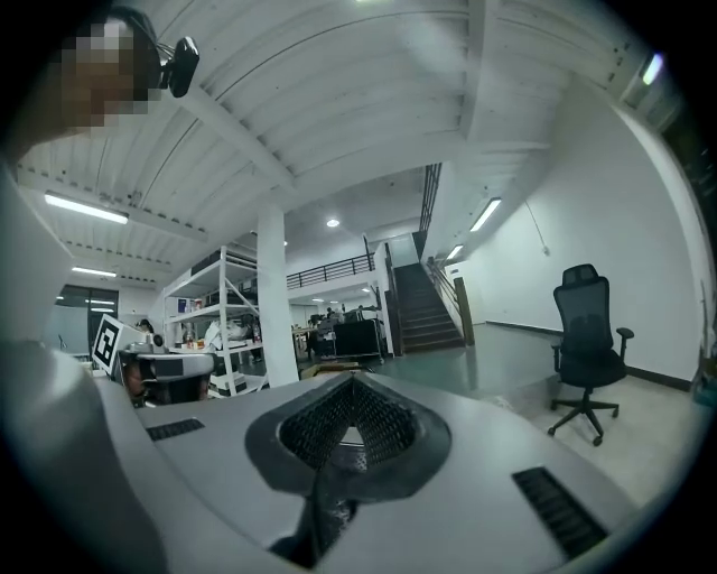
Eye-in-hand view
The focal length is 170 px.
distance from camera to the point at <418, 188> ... 584 cm
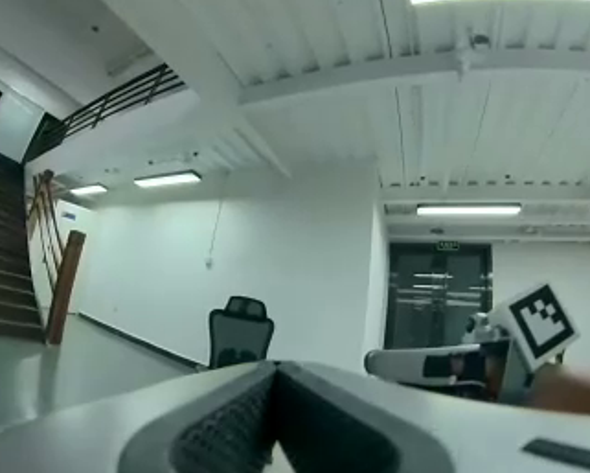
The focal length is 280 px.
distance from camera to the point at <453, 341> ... 432 cm
